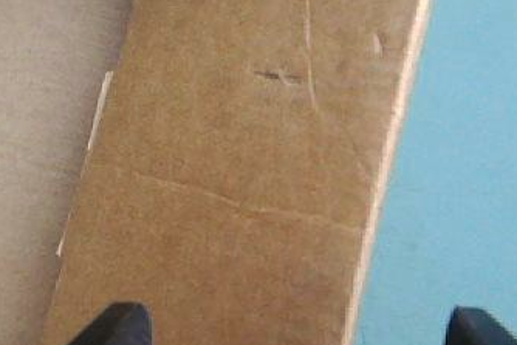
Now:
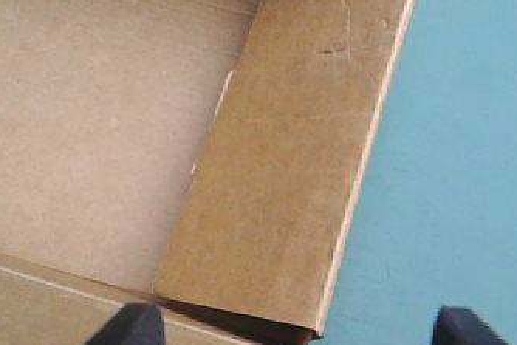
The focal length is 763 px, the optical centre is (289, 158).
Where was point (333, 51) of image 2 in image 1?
[283, 78]
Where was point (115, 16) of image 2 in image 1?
out of view
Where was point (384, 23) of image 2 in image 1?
[377, 44]
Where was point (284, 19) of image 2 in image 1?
out of view
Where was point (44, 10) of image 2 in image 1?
out of view
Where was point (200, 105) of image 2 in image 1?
[63, 104]
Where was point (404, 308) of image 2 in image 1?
out of view
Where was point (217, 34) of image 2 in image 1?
out of view
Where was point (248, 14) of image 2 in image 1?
out of view
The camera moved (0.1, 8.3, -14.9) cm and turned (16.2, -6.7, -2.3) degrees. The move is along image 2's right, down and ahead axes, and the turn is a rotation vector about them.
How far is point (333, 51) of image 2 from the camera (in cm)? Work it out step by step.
Match in image 1: (283, 78)
Lens distortion: small
Without the rotation = (283, 78) rotated by (-16.2, 6.7, 2.3) degrees = (372, 298)
Shift in y = 298 - 51 = 247 px
Pixels from centre = 298 - 158 = 140 px
Depth = (focal length * move down - pixels from centre * move ahead) / shift = (763 * 8.3 - 140 * (-14.9)) / 247 = (6332.9 - (-2086)) / 247 = 8418.9 / 247 = 34.1 cm
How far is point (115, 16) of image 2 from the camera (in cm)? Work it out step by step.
Match in image 1: out of view, so can't triangulate
Depth by eye: about 42.5 cm
